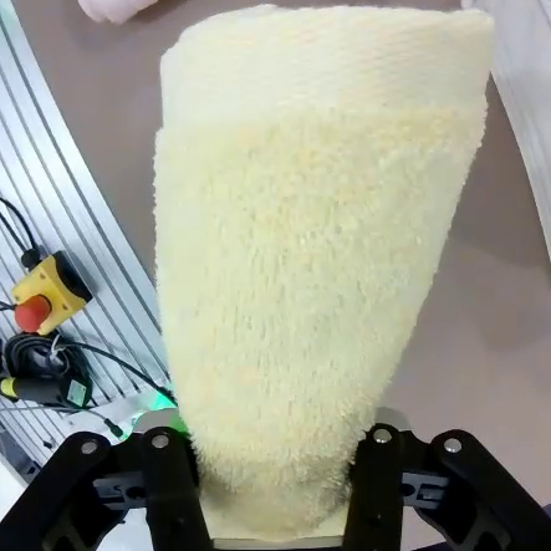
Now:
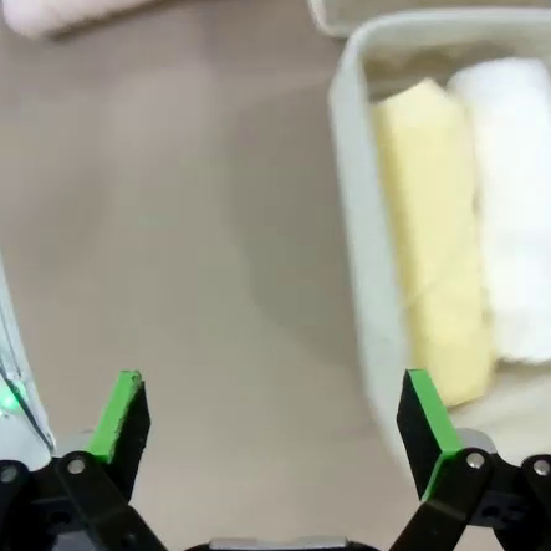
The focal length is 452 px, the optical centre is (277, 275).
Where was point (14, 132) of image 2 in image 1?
[122, 129]
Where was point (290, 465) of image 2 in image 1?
[494, 376]
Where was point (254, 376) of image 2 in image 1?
[451, 300]
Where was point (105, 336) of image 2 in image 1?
hidden
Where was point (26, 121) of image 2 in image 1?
[134, 112]
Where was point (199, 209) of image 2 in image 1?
hidden
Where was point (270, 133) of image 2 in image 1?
hidden
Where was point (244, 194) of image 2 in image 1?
hidden
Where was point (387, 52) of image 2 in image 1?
out of view
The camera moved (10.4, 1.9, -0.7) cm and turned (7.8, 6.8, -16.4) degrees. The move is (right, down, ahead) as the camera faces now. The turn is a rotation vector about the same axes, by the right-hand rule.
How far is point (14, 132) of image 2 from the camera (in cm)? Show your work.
Match in image 1: (122, 129)
Lens distortion: too large to triangulate
Depth ≈ 34.6 cm
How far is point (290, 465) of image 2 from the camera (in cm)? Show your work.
Match in image 1: (494, 376)
Lens distortion: too large to triangulate
Depth ≈ 39.3 cm
